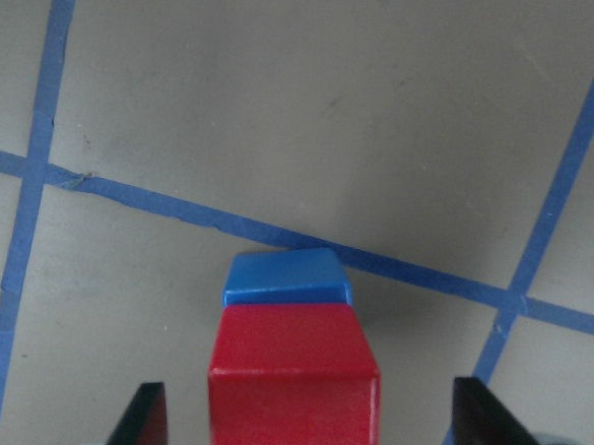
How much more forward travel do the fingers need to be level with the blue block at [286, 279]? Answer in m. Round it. 0.03 metres.
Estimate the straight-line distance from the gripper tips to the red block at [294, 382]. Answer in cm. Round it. 3 centimetres.
